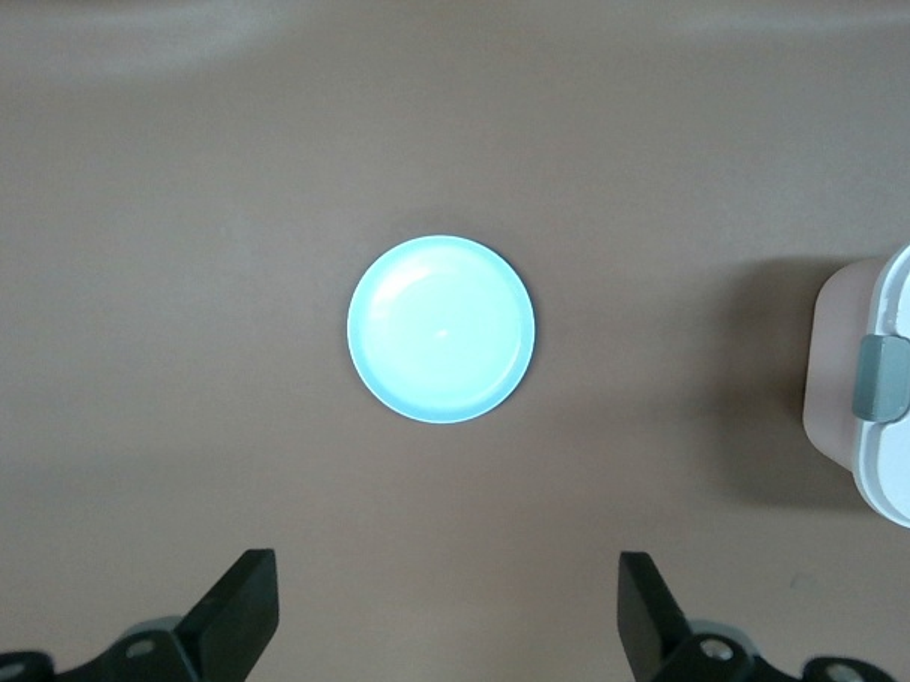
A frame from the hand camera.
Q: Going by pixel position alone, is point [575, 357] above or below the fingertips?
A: Point [575, 357] appears above the fingertips in the image.
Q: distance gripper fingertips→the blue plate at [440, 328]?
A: About 43.1 cm from the blue plate.
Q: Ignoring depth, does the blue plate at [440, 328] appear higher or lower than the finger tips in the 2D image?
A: The blue plate at [440, 328] is higher in the 2D image.
